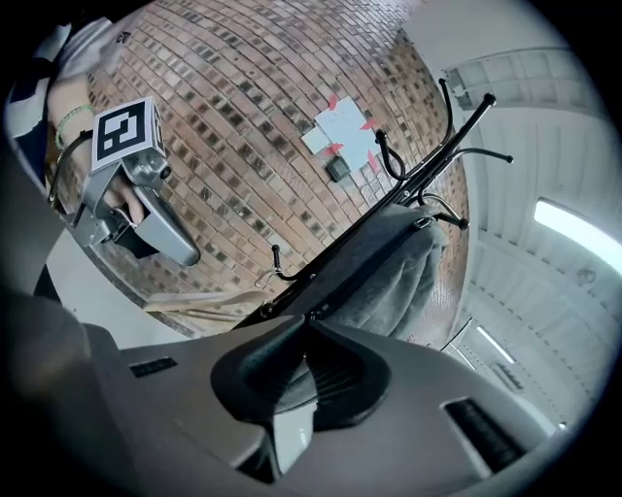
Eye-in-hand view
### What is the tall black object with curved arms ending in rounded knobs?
A coat rack

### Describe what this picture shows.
A fisheye view past a gripper shows a black coat rack with grey and cream fabric items hanging on it, a brick wall with papers taped to it, and a person's hand holding another device with a square marker.

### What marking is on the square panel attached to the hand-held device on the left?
It has a black and white square marker pattern, like a printed fiducial tag.

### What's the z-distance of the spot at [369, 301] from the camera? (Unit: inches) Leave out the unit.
4.3

